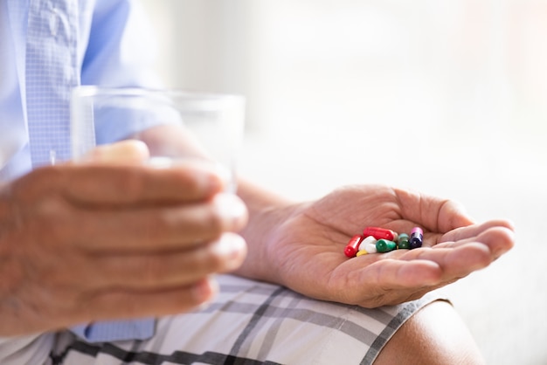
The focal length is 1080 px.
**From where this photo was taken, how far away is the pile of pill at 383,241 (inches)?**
I'd estimate 26.2 inches.

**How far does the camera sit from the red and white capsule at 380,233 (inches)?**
Maybe 26.8 inches.

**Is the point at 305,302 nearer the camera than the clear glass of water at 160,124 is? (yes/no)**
no

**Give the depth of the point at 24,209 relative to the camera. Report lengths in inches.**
Approximately 19.9 inches.

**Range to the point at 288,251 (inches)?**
27.9 inches from the camera.

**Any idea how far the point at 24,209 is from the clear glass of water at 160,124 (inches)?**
Estimated: 3.6 inches.

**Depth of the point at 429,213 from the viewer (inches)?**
Roughly 27.4 inches from the viewpoint.

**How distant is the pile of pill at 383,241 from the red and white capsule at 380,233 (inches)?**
About 0.6 inches.

